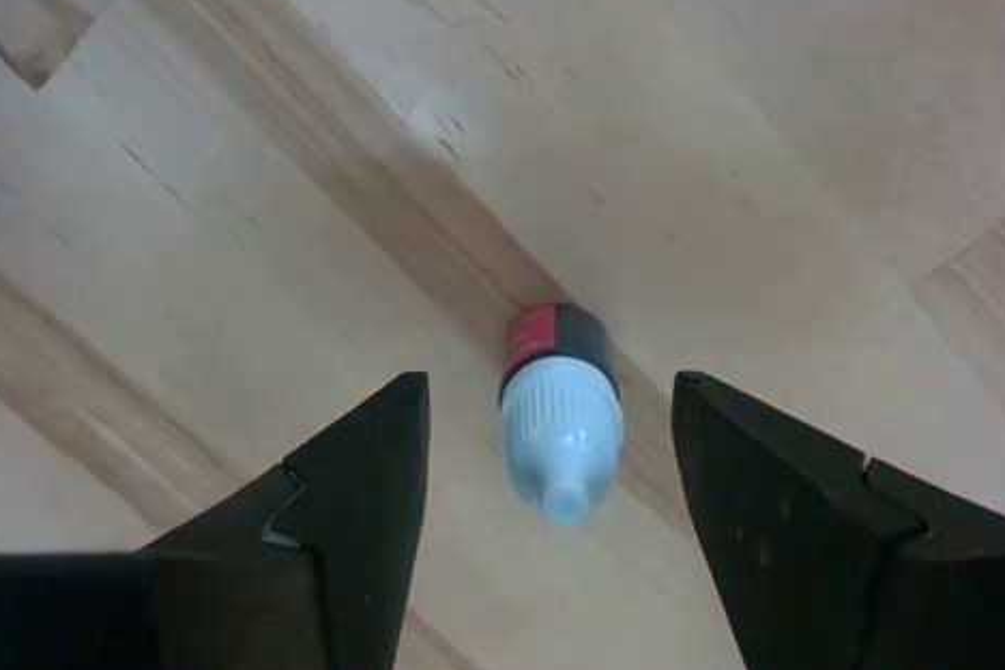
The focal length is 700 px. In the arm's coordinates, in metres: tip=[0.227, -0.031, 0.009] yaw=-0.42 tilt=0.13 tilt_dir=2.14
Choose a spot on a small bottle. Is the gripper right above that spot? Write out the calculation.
Small bottle: pixel (561, 430)
Where the gripper would land: (566, 411)
Error right in the image ≈ -0.001 m
Error up in the image ≈ 0.006 m (measured in the arm's xy plane; from this camera angle, the point appears below the landing spot)
Image right, in the arm's axes = (cos(yaw), sin(yaw)) = (cos(-0.42), sin(-0.42)) = (0.913, -0.408)
Image up, in the arm's axes = (-sin(yaw), cos(yaw)) = (0.408, 0.913)
Move = error right × image right + error up × image up = -0.001 × (0.913, -0.408) + 0.006 × (0.408, 0.913) = (0.002, 0.006) m
Target = tip + move = (0.227, -0.031) + (0.002, 0.006) = (0.229, -0.025) m
Distance to move = √(0.002² + 0.006²) = 0.006 m
Lined up (within 0.02 m)? 0.006 < 0.02, so yes
